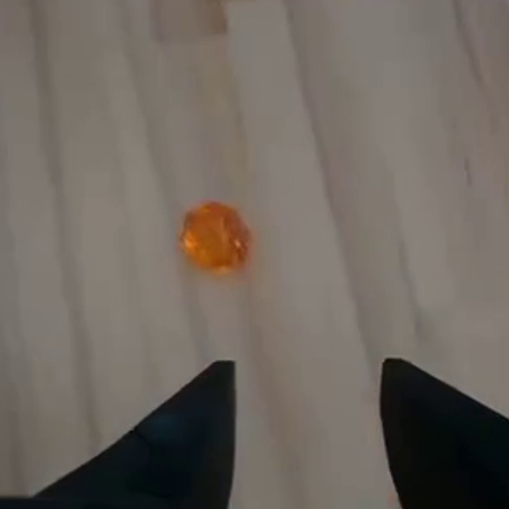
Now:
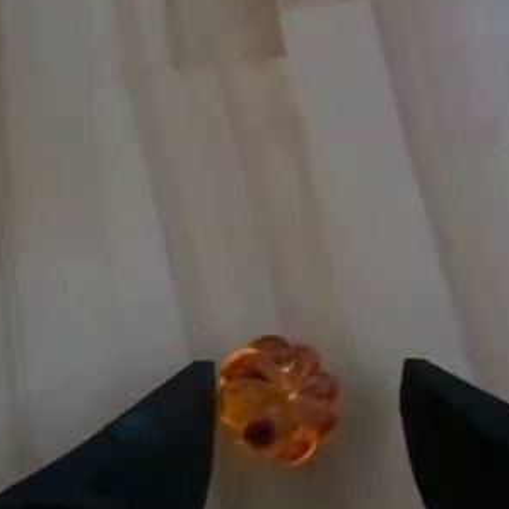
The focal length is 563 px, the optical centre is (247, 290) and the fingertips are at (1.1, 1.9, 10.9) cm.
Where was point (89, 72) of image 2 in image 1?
[101, 43]
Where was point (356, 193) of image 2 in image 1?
[269, 125]
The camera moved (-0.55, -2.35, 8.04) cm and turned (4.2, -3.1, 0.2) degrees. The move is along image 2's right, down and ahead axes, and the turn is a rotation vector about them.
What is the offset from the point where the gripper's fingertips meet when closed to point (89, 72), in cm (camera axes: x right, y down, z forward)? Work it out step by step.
Match in image 1: (101, 43)
Lens distortion: small
With the camera's turn undone = (101, 43) rotated by (-4.2, 3.1, -0.2) degrees = (136, 94)
Disparity in x = 136 - 89 = 47 px
Pixels from centre = 136 - 247 = -111 px
Depth = (focal length · move right - pixels from centre · move ahead) / disparity = (563 · (-0.55) - (-111) · 8.04) / 47 = (-309.65 - (-892.44)) / 47 = 582.79 / 47 = 12.4 cm
Right of the camera = (x - centre x) · depth / focal length = (89 - 247) · 12.4 / 563 = -3.5 cm
Down from the camera = (y - centre y) · depth / focal length = (72 - 290) · 12.4 / 563 = -4.8 cm
From the fingertips = (right, down, depth) - fingertips = (-3.5, -4.8, 12.4) - (1.1, 1.9, 10.9) = (-4.6, -6.7, 1.5) cm
Between the fingers? no
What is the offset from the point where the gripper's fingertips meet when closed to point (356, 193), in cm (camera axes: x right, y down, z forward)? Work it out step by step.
Match in image 1: (269, 125)
Lens distortion: small
With the camera's turn undone = (269, 125) rotated by (-4.2, 3.1, -0.2) degrees = (298, 168)
Disparity in x = 298 - 356 = -58 px
Pixels from centre = 298 - 247 = 51 px
Depth = (focal length · move right - pixels from centre · move ahead) / disparity = (563 · (-0.55) - 51 · 8.04) / (-58) = (-309.65 - 410.04) / (-58) = -719.69 / (-58) = 12.4 cm
Right of the camera = (x - centre x) · depth / focal length = (356 - 247) · 12.4 / 563 = 2.4 cm
Down from the camera = (y - centre y) · depth / focal length = (193 - 290) · 12.4 / 563 = -2.1 cm
From the fingertips = (right, down, depth) - fingertips = (2.4, -2.1, 12.4) - (1.1, 1.9, 10.9) = (1.3, -4.0, 1.5) cm
Between the fingers? no
